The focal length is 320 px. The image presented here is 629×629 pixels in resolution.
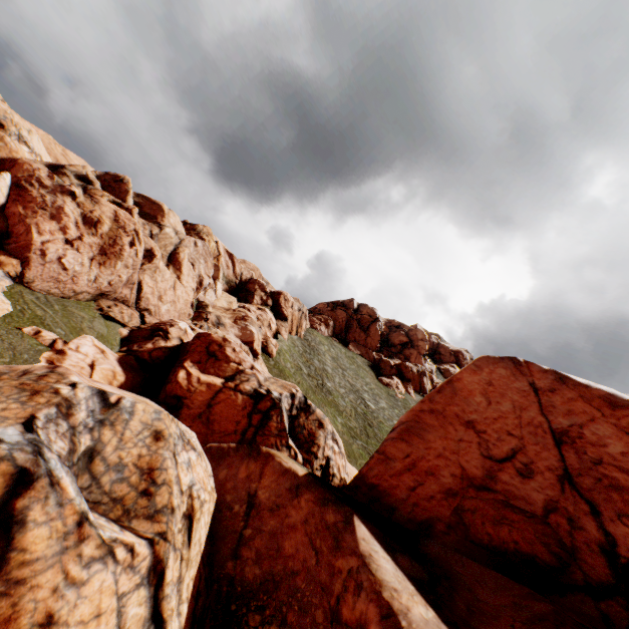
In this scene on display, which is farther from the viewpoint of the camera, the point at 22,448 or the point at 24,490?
the point at 22,448

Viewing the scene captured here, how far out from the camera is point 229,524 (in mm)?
10965

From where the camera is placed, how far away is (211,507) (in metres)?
10.2

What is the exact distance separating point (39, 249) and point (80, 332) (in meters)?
4.32

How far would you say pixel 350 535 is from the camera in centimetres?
997

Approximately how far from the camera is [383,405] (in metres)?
48.9

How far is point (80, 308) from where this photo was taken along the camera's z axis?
16.1 metres

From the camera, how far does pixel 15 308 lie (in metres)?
13.4

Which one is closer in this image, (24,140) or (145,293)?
(145,293)

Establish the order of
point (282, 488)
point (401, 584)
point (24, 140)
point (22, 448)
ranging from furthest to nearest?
1. point (24, 140)
2. point (282, 488)
3. point (401, 584)
4. point (22, 448)

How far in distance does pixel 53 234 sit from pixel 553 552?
1048 inches

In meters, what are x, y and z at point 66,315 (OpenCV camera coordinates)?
(-11.71, 0.06, 15.11)

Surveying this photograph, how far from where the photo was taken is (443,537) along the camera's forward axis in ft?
47.0

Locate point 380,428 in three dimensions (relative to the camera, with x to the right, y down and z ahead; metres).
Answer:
(8.34, 14.46, 40.56)

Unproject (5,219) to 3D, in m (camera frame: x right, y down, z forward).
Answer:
(-14.82, -4.55, 15.30)

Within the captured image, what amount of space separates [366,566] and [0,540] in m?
8.15

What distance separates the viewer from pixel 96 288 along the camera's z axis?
1713 centimetres

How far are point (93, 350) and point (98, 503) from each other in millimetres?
9884

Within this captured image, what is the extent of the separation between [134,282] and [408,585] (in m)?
19.8

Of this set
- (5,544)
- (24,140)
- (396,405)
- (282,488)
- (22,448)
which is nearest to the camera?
(5,544)

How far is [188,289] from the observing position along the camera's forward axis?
25.7 m

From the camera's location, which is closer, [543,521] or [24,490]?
[24,490]

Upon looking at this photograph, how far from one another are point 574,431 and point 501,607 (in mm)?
9994
